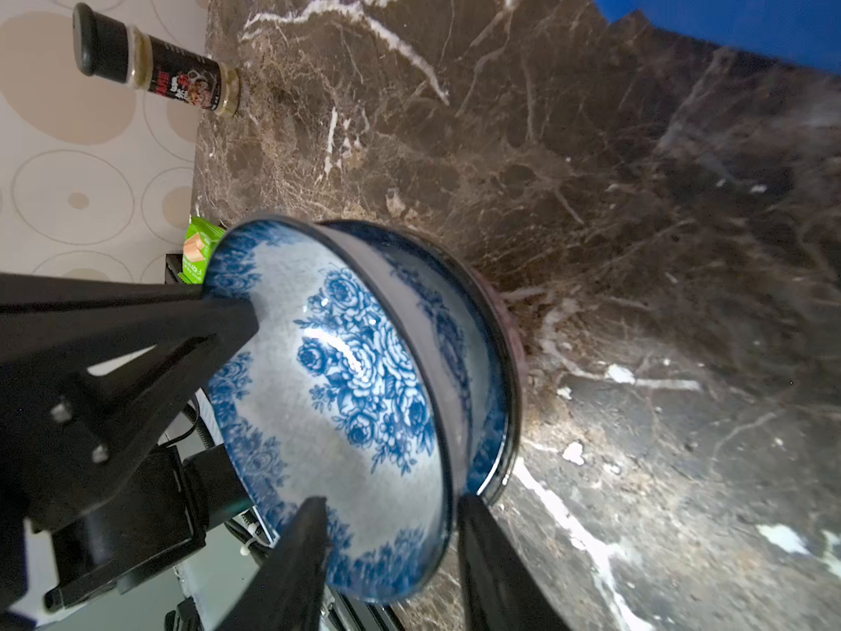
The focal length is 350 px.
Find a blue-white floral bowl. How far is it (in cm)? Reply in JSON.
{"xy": [337, 399], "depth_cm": 16.7}
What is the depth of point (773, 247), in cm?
10.8
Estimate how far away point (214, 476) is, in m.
0.305
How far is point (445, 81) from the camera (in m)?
0.176
